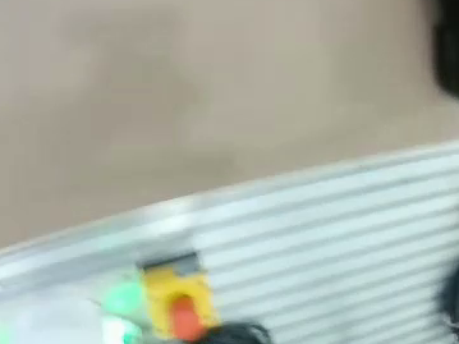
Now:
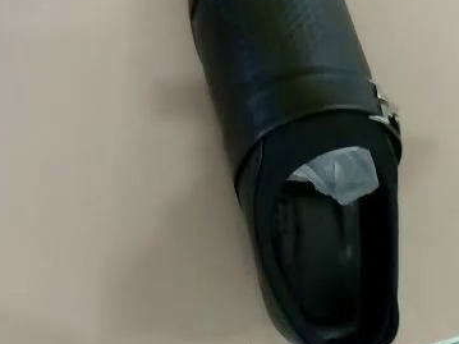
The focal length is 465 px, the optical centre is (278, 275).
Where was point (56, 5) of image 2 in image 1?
out of view
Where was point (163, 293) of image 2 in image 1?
[369, 72]
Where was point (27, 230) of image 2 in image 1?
[278, 16]
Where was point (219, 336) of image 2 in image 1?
[400, 108]
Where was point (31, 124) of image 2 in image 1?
out of view
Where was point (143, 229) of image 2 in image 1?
[362, 25]
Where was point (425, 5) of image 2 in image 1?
out of view
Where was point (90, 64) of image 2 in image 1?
out of view
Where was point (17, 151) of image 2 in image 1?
out of view
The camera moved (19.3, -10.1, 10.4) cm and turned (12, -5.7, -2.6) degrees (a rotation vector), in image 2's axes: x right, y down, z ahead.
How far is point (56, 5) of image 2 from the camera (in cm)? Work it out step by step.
Same point in image 1: out of view, so can't triangulate
Depth by eye ≈ 21.4 cm
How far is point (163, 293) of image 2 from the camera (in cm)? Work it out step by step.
Same point in image 1: (369, 72)
Lens distortion: too large to triangulate
Depth by eye ≈ 28.1 cm
